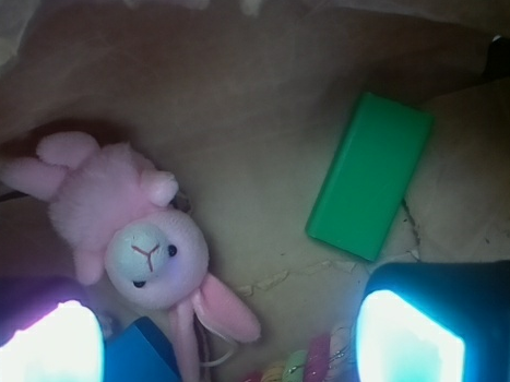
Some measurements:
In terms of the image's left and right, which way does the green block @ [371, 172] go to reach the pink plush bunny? left
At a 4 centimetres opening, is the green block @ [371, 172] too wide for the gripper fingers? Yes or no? no
